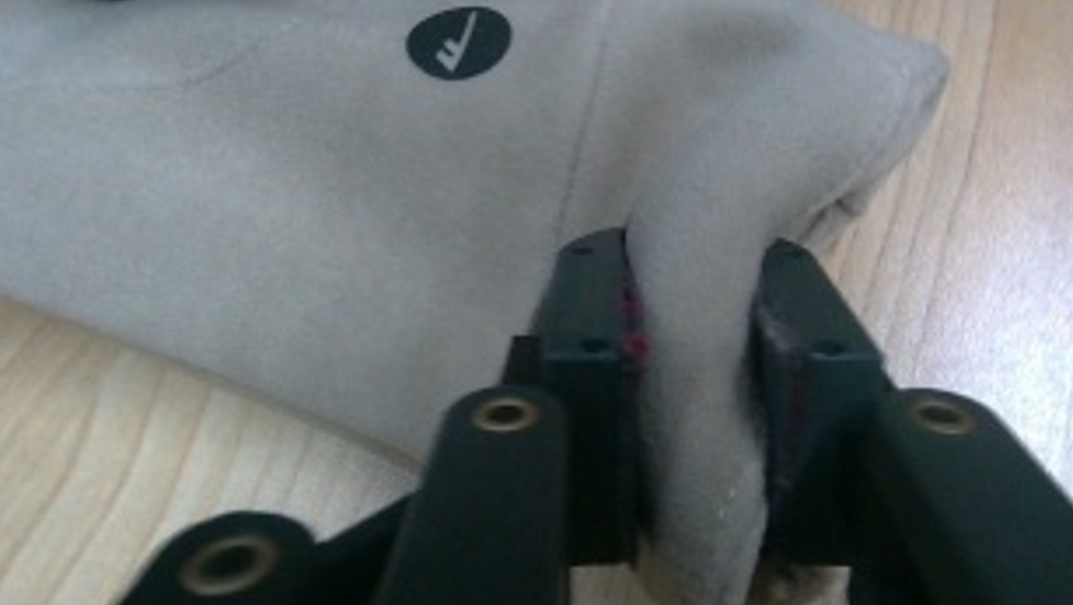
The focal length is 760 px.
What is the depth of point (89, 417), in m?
0.124
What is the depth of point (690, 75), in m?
0.110
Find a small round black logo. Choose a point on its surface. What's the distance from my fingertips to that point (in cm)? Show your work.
Where the fingertips would meet: pixel (673, 323), depth ~ 11.4 cm
Small round black logo: pixel (463, 36), depth ~ 12.1 cm
Ahead = object depth - fingertip depth = 12.1 - 11.4 = 0.7 cm
Right of the fingertips ~ -3.3 cm
Down from the fingertips ~ -4.5 cm
Straight-line distance = sqrt(ahead**2 + right**2 + down**2) = sqrt(0.7**2 + (-3.3)**2 + (-4.5)**2) = 5.6 cm
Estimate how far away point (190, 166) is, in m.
0.114
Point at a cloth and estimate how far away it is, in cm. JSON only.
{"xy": [270, 162], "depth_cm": 11.4}
